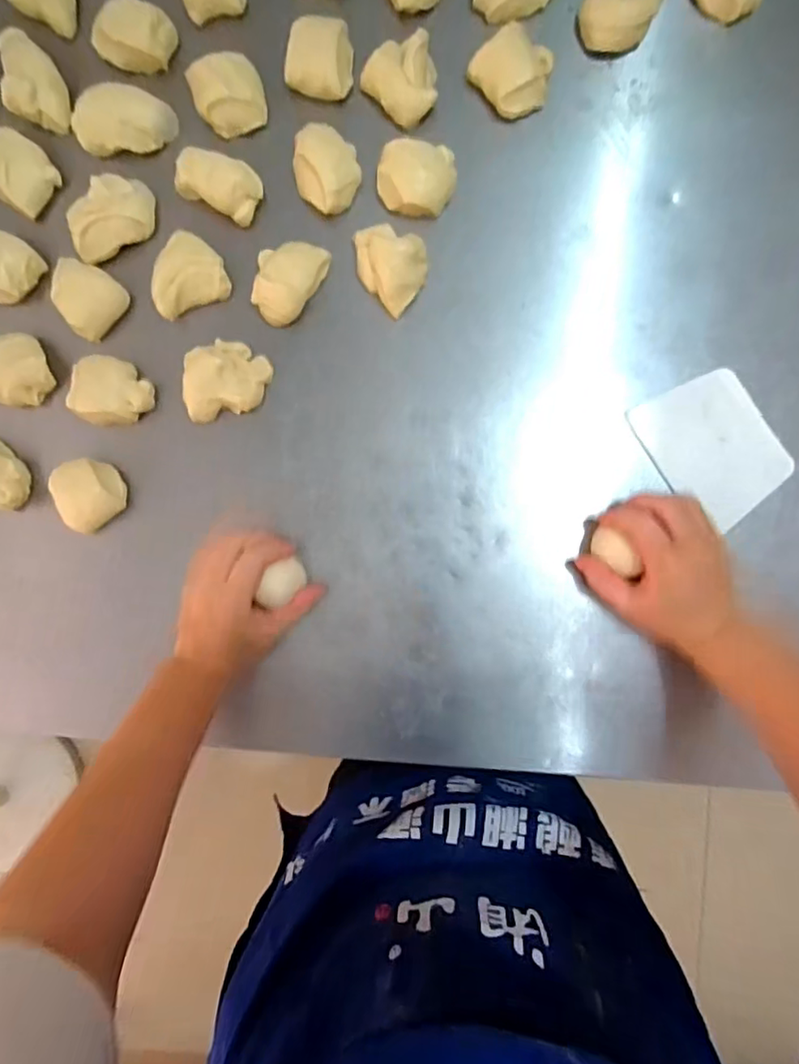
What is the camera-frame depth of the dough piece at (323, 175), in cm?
49.5
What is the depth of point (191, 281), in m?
0.48
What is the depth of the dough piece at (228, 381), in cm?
50.0
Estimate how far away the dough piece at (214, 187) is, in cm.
49.9
